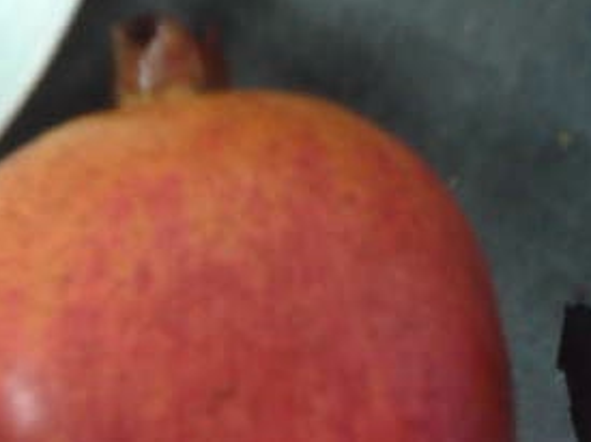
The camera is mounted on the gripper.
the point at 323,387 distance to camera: 3.9 inches
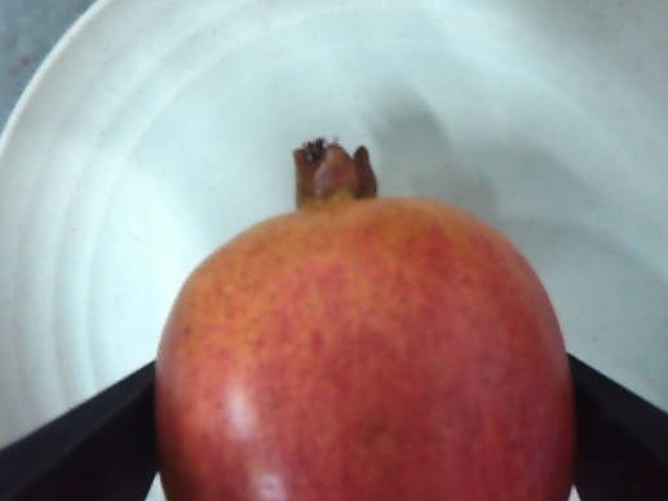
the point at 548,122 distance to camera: 5.4 inches
